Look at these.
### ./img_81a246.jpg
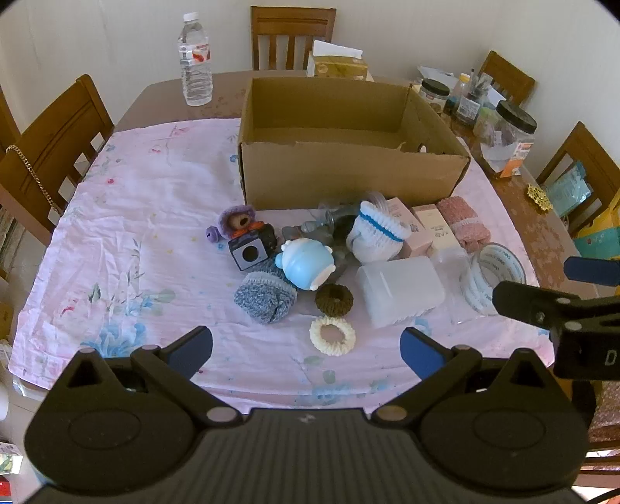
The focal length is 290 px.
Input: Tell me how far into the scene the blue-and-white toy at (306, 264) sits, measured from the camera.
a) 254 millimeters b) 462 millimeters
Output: a
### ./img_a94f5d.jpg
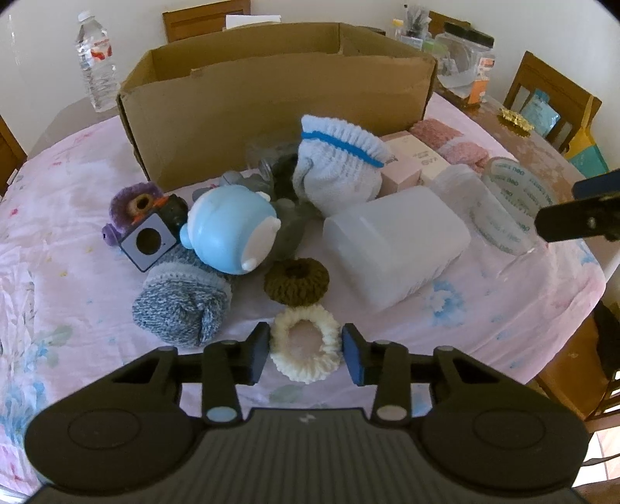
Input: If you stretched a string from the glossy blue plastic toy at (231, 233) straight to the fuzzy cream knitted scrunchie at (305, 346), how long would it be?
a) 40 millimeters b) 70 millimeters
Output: b
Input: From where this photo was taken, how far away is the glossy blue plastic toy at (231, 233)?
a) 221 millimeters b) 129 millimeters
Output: b
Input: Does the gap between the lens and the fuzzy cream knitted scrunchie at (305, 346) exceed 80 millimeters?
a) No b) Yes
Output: b
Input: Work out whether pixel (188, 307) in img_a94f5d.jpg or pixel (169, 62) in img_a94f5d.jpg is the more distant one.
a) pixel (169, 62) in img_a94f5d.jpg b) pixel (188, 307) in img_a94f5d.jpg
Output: a
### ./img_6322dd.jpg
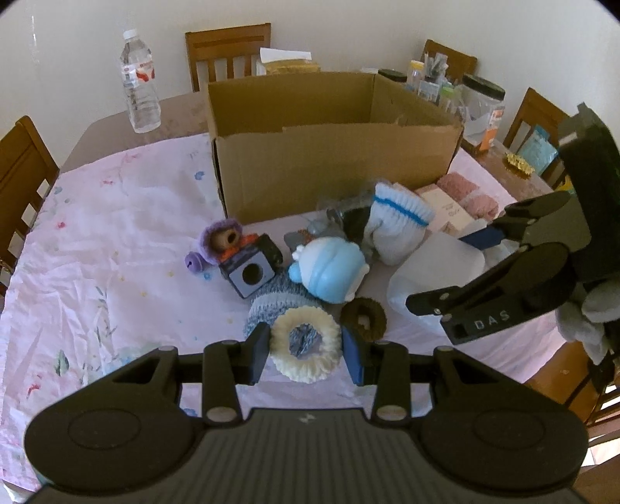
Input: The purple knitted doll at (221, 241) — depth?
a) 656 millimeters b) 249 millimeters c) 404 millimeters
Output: b
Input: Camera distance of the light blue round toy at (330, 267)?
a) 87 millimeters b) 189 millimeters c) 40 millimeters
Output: b
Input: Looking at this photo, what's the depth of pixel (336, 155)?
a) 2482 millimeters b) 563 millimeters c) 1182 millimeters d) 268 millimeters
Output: d
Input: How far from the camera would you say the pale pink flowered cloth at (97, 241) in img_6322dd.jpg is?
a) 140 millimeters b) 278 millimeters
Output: b
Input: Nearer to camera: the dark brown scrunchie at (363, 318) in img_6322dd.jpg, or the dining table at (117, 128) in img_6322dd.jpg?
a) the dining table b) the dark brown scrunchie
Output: b
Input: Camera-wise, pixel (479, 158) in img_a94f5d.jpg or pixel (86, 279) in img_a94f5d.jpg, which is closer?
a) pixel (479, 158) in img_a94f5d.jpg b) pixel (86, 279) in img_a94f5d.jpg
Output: b
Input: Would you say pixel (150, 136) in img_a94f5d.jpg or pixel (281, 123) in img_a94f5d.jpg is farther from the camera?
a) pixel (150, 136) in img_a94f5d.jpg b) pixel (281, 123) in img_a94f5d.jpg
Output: b
